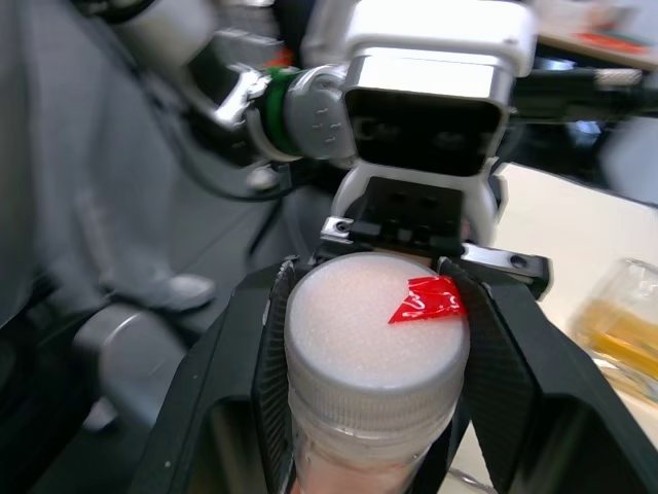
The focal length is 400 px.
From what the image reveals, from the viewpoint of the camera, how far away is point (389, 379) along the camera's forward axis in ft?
0.229

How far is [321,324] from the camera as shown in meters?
0.078

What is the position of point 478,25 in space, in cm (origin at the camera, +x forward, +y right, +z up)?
(9.5, 3.6, 5.2)

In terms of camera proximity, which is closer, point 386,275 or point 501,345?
point 501,345

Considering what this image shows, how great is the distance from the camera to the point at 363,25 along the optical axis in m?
0.104

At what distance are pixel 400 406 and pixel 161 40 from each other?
0.945ft

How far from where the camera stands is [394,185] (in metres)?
0.142

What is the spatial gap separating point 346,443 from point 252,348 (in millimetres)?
30

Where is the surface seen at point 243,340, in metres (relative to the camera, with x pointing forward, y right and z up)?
(0.068, -0.014, -0.016)

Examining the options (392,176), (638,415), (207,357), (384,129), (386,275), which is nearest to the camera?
(207,357)

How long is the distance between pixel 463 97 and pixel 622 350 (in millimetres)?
306

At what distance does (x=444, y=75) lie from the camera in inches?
3.80

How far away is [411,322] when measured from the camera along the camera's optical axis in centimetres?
7.8

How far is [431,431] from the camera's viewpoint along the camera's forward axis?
0.080m

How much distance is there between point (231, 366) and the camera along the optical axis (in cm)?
6.3

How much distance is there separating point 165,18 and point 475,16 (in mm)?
236

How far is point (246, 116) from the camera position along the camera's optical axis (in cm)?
30.8

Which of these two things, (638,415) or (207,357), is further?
(638,415)

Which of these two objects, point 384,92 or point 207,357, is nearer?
point 207,357

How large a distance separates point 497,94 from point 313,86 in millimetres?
203

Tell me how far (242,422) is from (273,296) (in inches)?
1.00

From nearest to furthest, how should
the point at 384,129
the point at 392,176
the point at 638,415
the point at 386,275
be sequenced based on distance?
the point at 386,275
the point at 384,129
the point at 392,176
the point at 638,415

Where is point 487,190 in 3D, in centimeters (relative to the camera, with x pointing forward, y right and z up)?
(14.7, 5.8, 1.9)
